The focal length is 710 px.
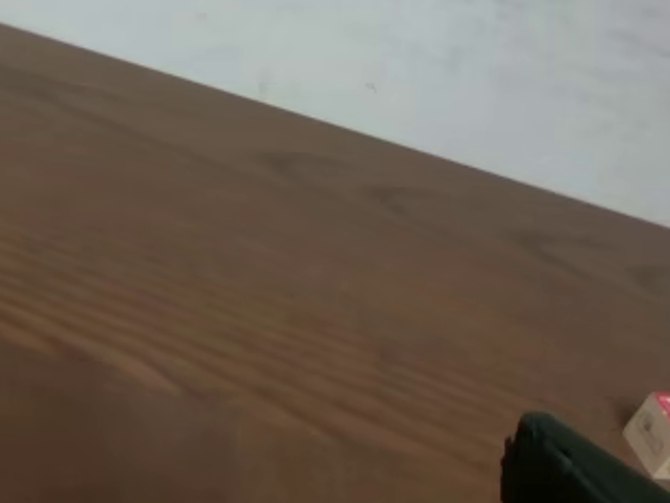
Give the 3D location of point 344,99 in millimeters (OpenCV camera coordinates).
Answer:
(7, -128, 590)

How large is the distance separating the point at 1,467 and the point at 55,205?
0.178 metres

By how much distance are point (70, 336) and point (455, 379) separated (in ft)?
0.653

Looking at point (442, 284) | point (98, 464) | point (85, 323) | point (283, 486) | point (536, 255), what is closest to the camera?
point (98, 464)

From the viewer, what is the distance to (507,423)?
0.376 metres

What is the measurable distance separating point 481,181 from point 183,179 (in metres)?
0.260

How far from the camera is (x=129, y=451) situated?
0.933 feet

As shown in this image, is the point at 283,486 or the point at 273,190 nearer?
the point at 283,486

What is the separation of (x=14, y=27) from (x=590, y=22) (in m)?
0.471

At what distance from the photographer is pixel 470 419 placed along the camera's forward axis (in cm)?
36.9

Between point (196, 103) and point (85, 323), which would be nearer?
point (85, 323)

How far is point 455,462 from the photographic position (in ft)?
1.121

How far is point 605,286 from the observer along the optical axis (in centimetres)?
52.2

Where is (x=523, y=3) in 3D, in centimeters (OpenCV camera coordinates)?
(14.1, -18.9, 54.4)

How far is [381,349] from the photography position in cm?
38.9

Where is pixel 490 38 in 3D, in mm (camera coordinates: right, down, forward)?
(120, -167, 558)

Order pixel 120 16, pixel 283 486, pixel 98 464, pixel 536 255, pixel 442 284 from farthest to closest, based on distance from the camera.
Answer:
1. pixel 120 16
2. pixel 536 255
3. pixel 442 284
4. pixel 283 486
5. pixel 98 464

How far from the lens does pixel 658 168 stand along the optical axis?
0.609 metres

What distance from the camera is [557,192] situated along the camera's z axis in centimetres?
62.6

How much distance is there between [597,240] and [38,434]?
44.8 cm

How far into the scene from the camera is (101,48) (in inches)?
22.75

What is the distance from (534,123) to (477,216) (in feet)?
0.350
